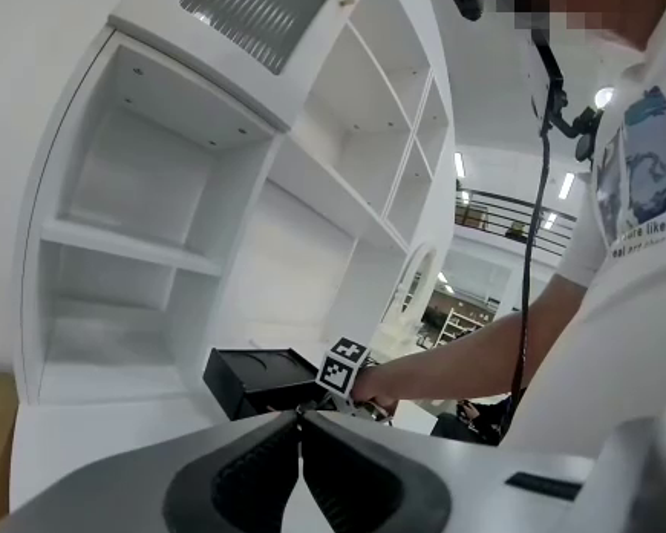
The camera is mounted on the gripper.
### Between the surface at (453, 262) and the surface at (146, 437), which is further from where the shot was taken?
the surface at (453, 262)

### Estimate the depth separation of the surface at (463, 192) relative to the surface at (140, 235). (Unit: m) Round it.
3.98 m

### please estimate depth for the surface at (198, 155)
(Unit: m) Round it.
0.45 m

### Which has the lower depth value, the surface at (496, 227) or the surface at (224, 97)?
the surface at (224, 97)

